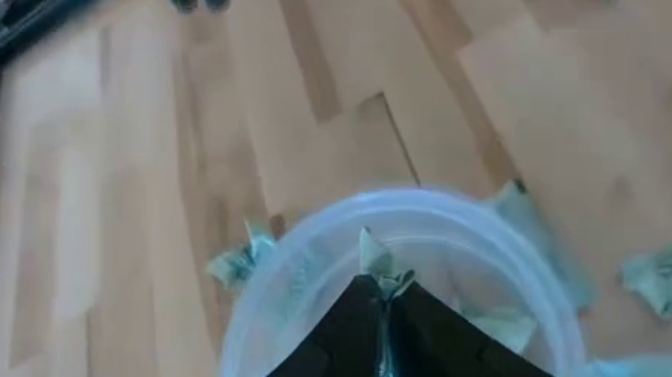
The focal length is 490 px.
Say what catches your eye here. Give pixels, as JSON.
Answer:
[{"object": "small packet", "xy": [378, 262]}]

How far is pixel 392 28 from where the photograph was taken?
0.979ft

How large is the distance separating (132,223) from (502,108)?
24.5 centimetres

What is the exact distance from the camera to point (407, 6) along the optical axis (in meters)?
0.30

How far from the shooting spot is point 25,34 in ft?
1.64

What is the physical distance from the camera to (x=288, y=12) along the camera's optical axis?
13.65 inches

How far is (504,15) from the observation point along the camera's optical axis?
26.6cm

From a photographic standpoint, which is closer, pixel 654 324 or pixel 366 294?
pixel 366 294

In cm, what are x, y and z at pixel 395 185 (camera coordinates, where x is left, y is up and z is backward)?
(-3.0, 0.1, -25.3)

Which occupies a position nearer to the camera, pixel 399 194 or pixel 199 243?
pixel 399 194

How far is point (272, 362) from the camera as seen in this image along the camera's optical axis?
0.538 ft

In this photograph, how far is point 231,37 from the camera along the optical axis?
0.36 meters

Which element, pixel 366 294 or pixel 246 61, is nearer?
pixel 366 294

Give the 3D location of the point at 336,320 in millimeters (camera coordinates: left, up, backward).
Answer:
(0, -22, -81)

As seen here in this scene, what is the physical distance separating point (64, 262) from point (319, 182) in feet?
0.67

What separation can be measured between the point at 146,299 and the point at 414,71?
20.9 centimetres

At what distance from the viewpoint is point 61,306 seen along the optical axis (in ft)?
1.08
